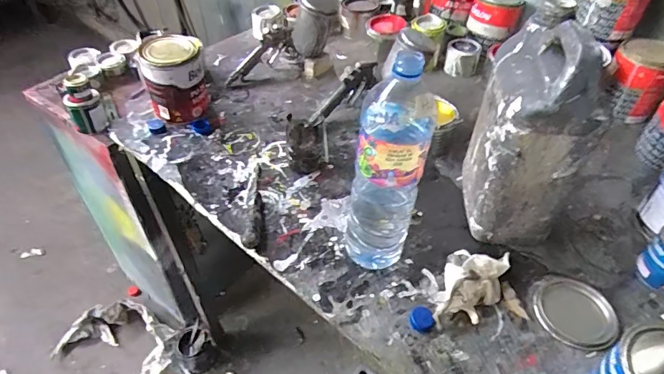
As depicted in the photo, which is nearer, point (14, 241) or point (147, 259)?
point (147, 259)

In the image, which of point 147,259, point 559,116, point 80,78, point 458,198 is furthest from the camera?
point 147,259

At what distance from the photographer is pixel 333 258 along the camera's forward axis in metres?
0.645

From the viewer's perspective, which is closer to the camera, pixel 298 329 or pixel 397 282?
pixel 397 282

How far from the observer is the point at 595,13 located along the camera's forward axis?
845mm

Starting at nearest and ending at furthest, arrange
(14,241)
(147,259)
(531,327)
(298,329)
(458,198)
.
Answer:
(531,327) < (458,198) < (147,259) < (298,329) < (14,241)

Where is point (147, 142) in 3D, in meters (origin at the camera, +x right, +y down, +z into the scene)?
(-0.349, -0.084, 0.819)

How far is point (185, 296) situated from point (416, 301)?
1060 millimetres

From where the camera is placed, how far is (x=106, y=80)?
42.88 inches

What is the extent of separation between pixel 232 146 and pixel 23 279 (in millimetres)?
1438

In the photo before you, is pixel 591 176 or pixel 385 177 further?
pixel 591 176

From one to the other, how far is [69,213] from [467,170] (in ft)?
5.518

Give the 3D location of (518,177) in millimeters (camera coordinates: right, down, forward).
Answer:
(241, -12, 560)

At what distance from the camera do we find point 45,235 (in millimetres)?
1761

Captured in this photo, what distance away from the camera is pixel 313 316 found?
1590mm

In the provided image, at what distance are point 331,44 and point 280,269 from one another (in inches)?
26.15

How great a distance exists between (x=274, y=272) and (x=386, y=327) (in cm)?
17.4

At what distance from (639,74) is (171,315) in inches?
59.49

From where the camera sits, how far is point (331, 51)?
1.065 metres

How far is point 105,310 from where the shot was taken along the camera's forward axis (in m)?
1.505

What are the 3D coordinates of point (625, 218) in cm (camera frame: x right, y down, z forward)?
(48.4, 5.3, 71.5)

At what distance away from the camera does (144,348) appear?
4.880ft

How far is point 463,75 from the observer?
3.261 ft
